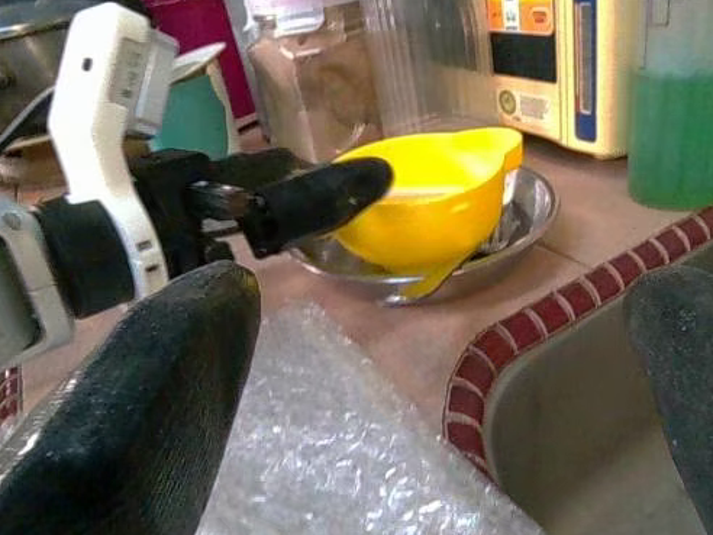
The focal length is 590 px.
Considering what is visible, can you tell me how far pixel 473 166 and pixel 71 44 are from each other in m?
0.218

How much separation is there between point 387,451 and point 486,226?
145 mm

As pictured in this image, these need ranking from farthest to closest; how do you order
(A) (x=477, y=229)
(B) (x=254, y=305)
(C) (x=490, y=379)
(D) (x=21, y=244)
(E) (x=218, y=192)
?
(A) (x=477, y=229) > (C) (x=490, y=379) > (E) (x=218, y=192) > (D) (x=21, y=244) > (B) (x=254, y=305)

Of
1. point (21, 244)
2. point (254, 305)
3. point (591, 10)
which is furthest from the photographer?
point (591, 10)

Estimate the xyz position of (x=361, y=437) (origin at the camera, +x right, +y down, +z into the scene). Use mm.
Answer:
(2, 60, 208)

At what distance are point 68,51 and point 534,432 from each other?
26.7 centimetres

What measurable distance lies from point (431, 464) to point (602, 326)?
153 mm

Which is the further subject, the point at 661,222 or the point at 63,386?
the point at 661,222

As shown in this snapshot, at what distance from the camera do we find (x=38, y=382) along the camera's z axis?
318 mm

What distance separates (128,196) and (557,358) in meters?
0.208

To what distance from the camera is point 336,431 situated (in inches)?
8.39

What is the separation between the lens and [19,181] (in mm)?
583

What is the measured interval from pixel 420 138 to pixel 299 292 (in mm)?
123

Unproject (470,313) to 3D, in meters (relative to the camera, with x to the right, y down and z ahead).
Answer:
(0.057, 0.023, 0.291)

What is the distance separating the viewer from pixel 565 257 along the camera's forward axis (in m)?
0.319

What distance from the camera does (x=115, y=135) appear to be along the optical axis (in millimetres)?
216

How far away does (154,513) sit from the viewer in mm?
66

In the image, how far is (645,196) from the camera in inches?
13.70

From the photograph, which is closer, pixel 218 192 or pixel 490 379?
pixel 218 192

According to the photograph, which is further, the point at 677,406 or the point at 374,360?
the point at 374,360

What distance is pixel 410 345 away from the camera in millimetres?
277

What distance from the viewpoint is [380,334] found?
28.7 cm

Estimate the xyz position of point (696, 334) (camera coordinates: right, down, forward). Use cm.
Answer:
(4.6, 0.9, 7.6)
